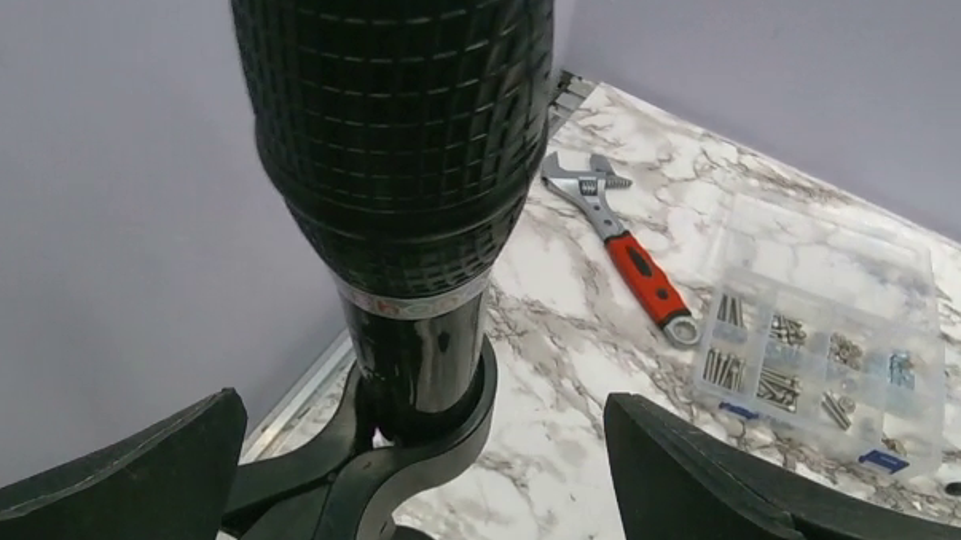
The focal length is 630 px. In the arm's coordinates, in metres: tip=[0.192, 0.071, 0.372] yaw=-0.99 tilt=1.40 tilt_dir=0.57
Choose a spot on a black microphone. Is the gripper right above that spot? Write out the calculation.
Black microphone: at (396, 56)
Where the gripper would land: (428, 409)
Error right in the picture ≈ -0.004 m
Error up in the picture ≈ 0.003 m
Picture right, in the arm's axes = (cos(yaw), sin(yaw)) = (cos(-0.99), sin(-0.99)) = (0.549, -0.836)
Picture up, in the arm's axes = (-sin(yaw), cos(yaw)) = (0.836, 0.549)
Move = error right * picture right + error up * picture up = -0.004 * (0.549, -0.836) + 0.003 * (0.836, 0.549) = (0.000, 0.005) m
Goal = tip + move = (0.192, 0.071) + (0.000, 0.005) = (0.192, 0.076) m
Distance to move = sqrt(0.000^2 + 0.005^2) = 0.005 m
Lined up (within 0.02 m)? 0.005 < 0.02, so yes
